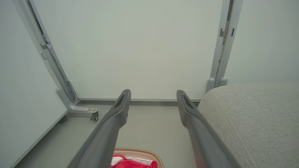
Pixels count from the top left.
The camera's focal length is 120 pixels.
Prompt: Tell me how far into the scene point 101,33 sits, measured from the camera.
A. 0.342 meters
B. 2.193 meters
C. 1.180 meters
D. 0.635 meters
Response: D. 0.635 meters

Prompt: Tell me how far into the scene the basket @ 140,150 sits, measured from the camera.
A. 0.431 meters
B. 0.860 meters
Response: A. 0.431 meters

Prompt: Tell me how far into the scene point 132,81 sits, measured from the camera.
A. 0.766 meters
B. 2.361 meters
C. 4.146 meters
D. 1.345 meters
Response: A. 0.766 meters

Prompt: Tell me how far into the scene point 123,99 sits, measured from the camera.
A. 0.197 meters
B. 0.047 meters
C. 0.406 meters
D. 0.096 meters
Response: D. 0.096 meters

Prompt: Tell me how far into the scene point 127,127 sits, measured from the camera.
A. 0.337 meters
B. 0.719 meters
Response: B. 0.719 meters

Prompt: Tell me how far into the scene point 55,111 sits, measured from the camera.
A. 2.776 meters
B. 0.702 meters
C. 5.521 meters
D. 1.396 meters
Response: B. 0.702 meters

